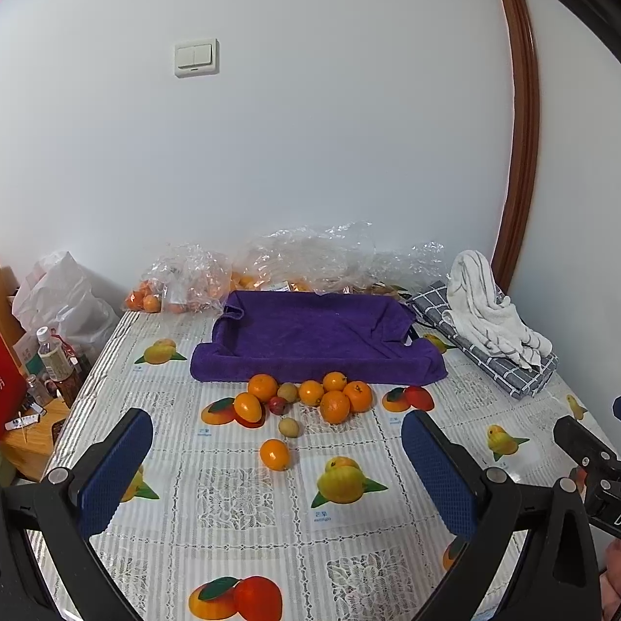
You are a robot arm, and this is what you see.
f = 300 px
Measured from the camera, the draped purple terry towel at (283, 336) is 51 cm away.
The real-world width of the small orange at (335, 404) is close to 4 cm.
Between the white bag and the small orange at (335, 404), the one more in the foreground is the small orange.
